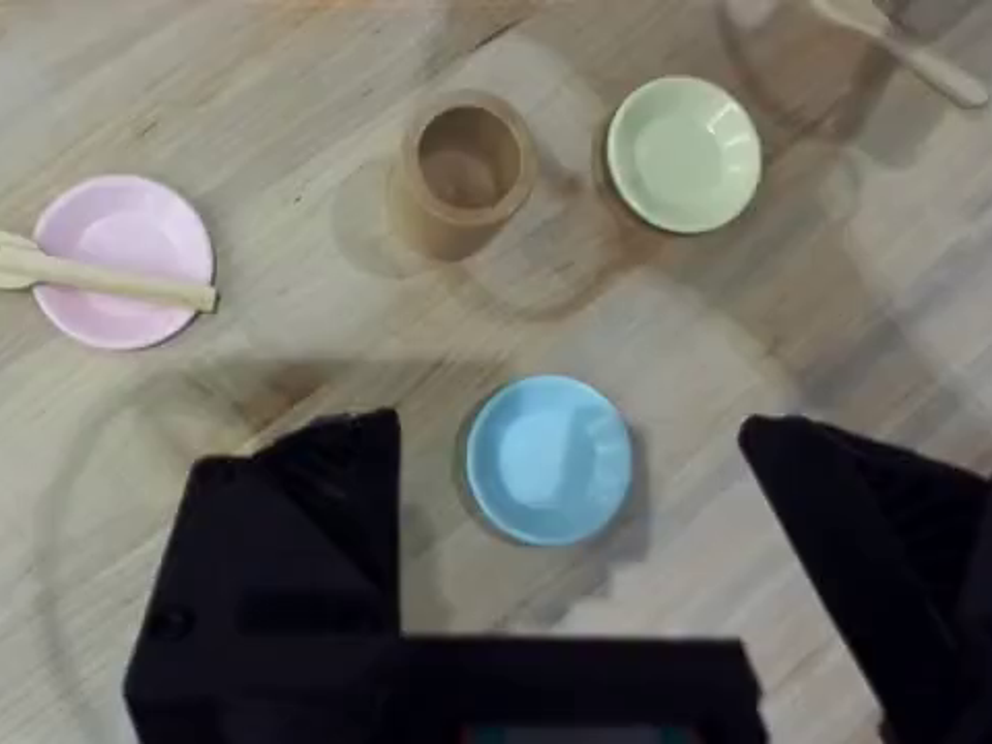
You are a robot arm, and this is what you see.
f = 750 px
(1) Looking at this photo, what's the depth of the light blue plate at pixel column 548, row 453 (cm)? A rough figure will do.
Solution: About 36 cm.
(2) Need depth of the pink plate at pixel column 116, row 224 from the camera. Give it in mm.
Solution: About 342 mm.
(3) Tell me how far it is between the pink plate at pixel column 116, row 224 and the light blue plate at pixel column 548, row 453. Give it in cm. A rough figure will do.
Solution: About 23 cm.
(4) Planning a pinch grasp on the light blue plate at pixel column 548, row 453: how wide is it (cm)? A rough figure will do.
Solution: About 8 cm.
